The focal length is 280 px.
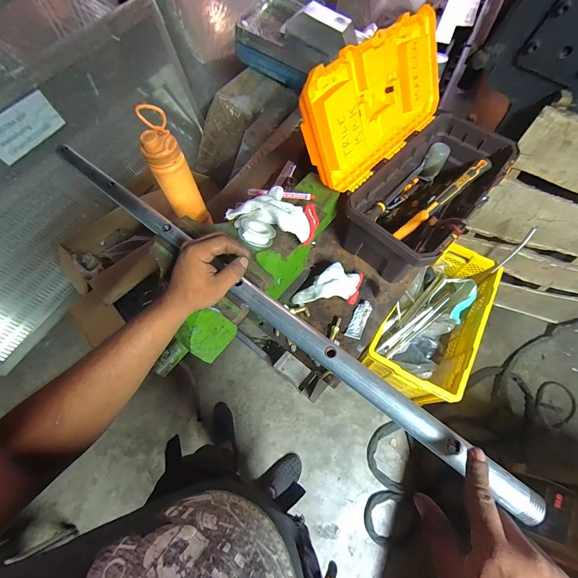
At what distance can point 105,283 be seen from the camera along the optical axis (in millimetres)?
1129

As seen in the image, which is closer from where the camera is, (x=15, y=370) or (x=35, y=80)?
(x=35, y=80)

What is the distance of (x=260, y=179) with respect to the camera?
31.71 inches

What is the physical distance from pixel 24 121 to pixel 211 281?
1.276m

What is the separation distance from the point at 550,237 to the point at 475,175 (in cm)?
76.6

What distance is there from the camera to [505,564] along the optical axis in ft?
0.684

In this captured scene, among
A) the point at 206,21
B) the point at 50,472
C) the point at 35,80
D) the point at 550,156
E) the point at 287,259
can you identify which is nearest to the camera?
the point at 50,472

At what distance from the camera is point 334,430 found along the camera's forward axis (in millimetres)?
1210

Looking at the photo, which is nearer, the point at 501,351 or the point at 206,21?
the point at 501,351

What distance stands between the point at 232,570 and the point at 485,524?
0.214 m

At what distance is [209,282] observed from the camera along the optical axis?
0.355 metres

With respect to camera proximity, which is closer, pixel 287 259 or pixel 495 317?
pixel 287 259

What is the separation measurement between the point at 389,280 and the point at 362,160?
0.909ft

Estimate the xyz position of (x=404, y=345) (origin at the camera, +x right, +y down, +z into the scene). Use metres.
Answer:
(0.496, 0.245, 1.201)

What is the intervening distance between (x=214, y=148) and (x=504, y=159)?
139.2 cm

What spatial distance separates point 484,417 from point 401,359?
1.464 feet

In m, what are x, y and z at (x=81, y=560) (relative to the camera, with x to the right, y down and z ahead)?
(-0.144, 0.189, 0.195)

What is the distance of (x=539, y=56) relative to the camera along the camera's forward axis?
79.3cm

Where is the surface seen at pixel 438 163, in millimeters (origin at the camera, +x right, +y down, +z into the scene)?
(396, -333, 742)

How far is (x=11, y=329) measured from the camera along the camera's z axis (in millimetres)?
1138

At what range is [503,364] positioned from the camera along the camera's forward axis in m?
1.322

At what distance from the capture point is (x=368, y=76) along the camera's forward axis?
21.54 inches

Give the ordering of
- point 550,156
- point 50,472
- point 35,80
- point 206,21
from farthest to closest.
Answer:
point 206,21
point 35,80
point 550,156
point 50,472
